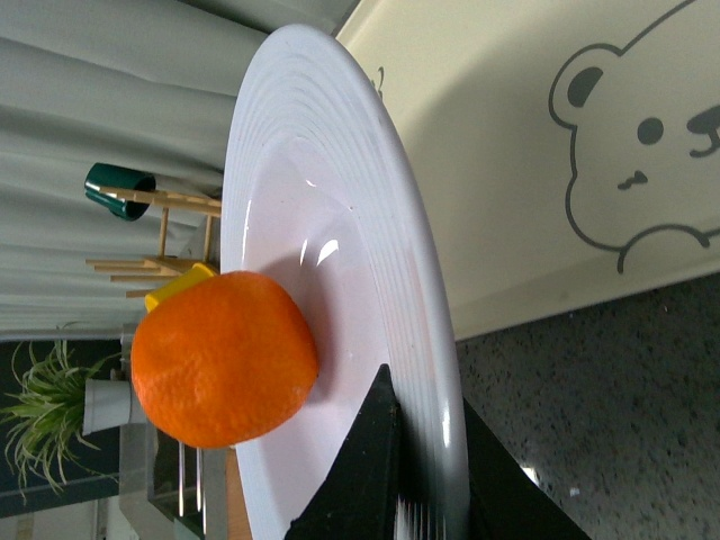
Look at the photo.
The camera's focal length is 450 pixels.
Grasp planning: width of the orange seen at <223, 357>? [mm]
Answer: 63
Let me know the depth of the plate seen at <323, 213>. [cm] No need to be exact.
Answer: 16
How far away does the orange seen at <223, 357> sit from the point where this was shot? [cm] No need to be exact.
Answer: 15
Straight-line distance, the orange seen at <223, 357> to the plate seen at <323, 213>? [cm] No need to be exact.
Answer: 6
